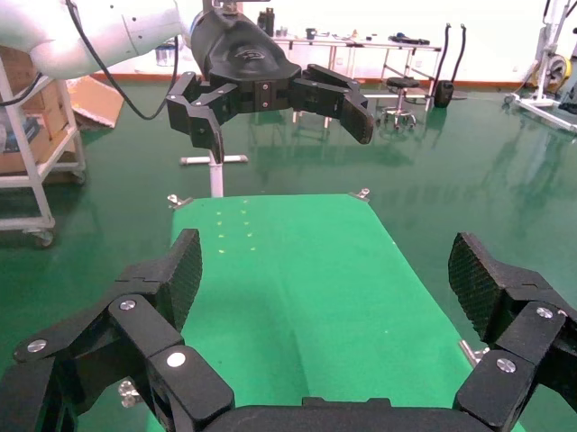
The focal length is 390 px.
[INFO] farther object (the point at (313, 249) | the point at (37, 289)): The point at (37, 289).
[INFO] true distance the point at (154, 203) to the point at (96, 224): 0.36m.
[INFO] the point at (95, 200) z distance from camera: 2.58m.
